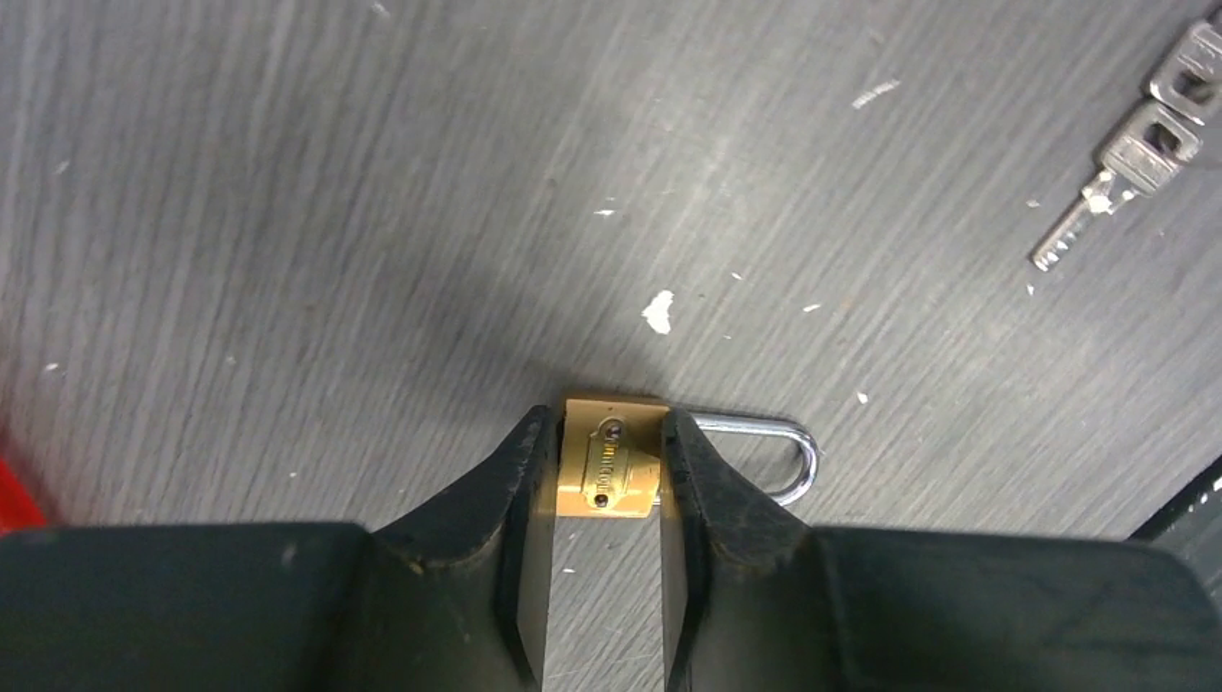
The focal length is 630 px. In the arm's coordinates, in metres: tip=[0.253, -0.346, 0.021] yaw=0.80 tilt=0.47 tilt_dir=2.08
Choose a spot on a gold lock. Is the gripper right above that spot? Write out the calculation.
Gold lock: pixel (608, 479)
Going straight down, the gripper lands at: (600, 424)
Gap right in the image ≈ 0.001 m
Gap up in the image ≈ -0.012 m
Image right, in the arm's axes = (cos(yaw), sin(yaw)) = (cos(0.80), sin(0.80)) = (0.697, 0.717)
Image up, in the arm's axes = (-sin(yaw), cos(yaw)) = (-0.717, 0.697)
Move = gap right * image right + gap up * image up = 0.001 * (0.697, 0.717) + (-0.012) * (-0.717, 0.697) = (0.009, -0.008) m
Goal = tip + move = (0.253, -0.346) + (0.009, -0.008) = (0.262, -0.354) m
Distance to move = sqrt(0.009^2 + (-0.008)^2) = 0.012 m
Lined up (within 0.02 m)? 0.012 < 0.02, so yes
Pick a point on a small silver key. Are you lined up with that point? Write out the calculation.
Small silver key: pixel (1152, 147)
Going straight down, the gripper lands at: (600, 424)
Gap right in the image ≈ 0.127 m
Gap up in the image ≈ 0.062 m
Image right, in the arm's axes = (cos(yaw), sin(yaw)) = (cos(0.80), sin(0.80)) = (0.697, 0.717)
Image up, in the arm's axes = (-sin(yaw), cos(yaw)) = (-0.717, 0.697)
Move = gap right * image right + gap up * image up = 0.127 * (0.697, 0.717) + 0.062 * (-0.717, 0.697) = (0.044, 0.134) m
Goal = tip + move = (0.253, -0.346) + (0.044, 0.134) = (0.297, -0.212) m
Distance to move = sqrt(0.044^2 + 0.134^2) = 0.141 m
Lined up (within 0.02 m)? 0.141 >= 0.02, so no
